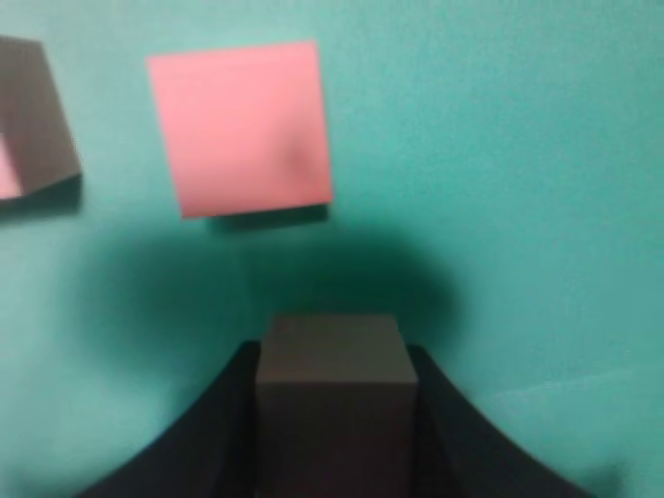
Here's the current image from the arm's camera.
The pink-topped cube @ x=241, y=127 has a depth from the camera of 10 cm.
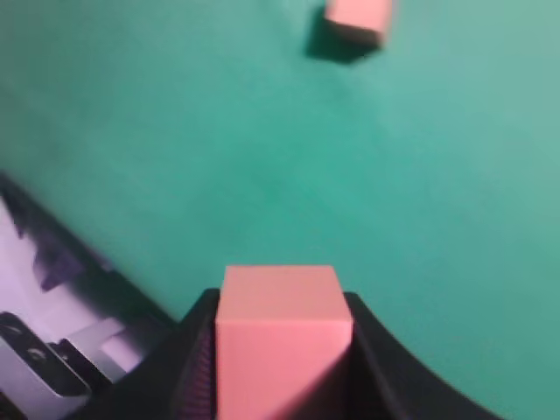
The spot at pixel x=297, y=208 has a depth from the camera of 28 cm.
